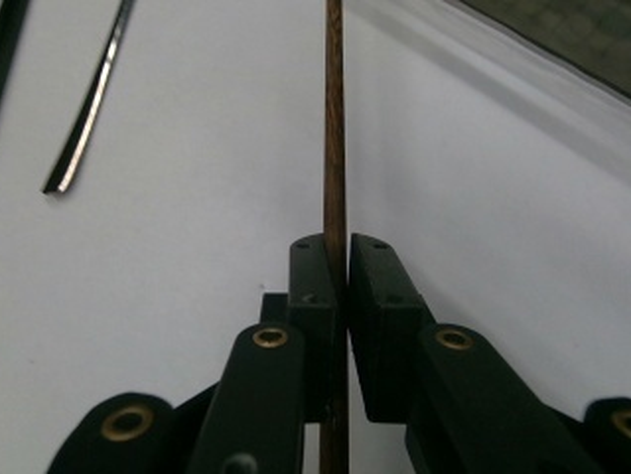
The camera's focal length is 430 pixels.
how far away is the surface at x=545, y=36 from the camera in this shot
Answer in centimeters. Reply in plain English.
=> Estimated at 16.6 centimetres.
Which one is closer to the lens, the surface at x=391, y=328 or the surface at x=64, y=188, in this image? Reply in plain English.
=> The surface at x=391, y=328, I think.
Find the distance between the surface at x=357, y=170 and the camera. Answer in centimeters. Reply in plain English.
=> Approximately 15.2 centimetres.
Depth to the surface at x=478, y=81, please. Answer in centimeters. Reply in plain English.
=> It's roughly 16.4 centimetres from the lens.
